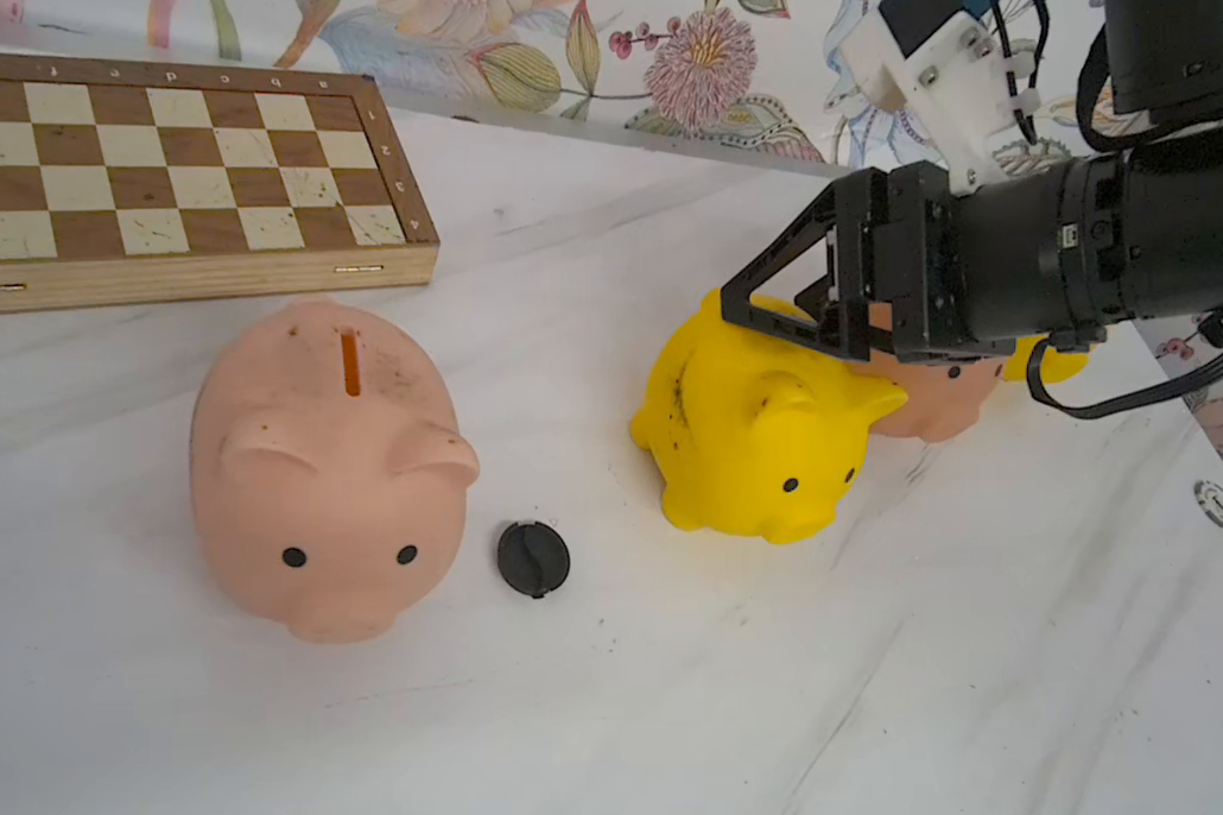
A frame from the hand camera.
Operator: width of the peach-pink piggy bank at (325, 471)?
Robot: Roughly 0.098 m.
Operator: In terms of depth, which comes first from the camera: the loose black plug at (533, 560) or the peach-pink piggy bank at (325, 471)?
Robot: It looks like the peach-pink piggy bank is nearer.
